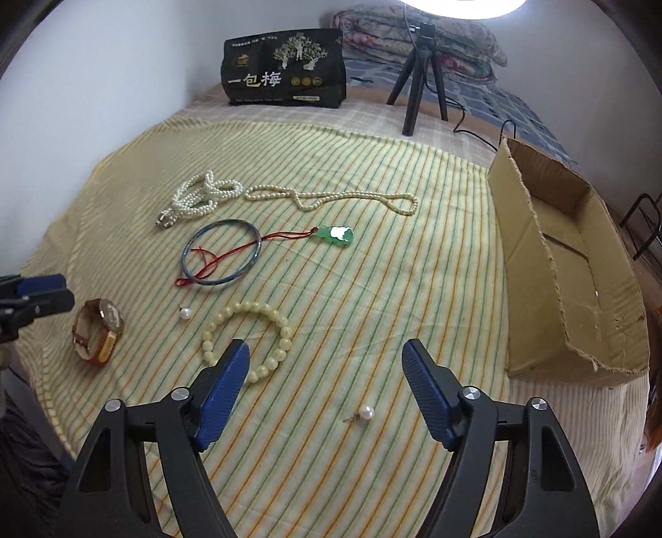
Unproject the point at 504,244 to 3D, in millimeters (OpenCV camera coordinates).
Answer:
(163, -28, 190)

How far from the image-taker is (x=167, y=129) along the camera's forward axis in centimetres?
34.7

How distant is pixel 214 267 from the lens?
0.618ft

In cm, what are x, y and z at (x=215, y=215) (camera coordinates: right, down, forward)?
(-10.4, -5.6, 22.0)

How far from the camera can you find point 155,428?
51 mm

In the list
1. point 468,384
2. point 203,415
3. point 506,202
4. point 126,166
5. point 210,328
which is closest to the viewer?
point 203,415

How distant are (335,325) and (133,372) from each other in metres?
0.157

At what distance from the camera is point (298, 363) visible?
149 millimetres

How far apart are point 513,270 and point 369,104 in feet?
1.262

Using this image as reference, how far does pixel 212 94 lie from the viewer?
1.458 feet

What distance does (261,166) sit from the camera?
0.861ft

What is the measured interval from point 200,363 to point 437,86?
1.620 ft

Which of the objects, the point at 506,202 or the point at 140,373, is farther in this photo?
the point at 506,202

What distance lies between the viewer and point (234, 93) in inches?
14.91

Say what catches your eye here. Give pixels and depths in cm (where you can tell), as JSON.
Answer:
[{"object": "black tripod", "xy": [418, 83], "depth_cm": 28.1}, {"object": "plain white wall", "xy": [123, 83]}, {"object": "bed", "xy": [372, 289], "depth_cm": 17.6}]

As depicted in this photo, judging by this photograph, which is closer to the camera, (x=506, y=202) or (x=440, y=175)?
(x=506, y=202)

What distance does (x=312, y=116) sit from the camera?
344 millimetres

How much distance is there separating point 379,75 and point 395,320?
770 millimetres
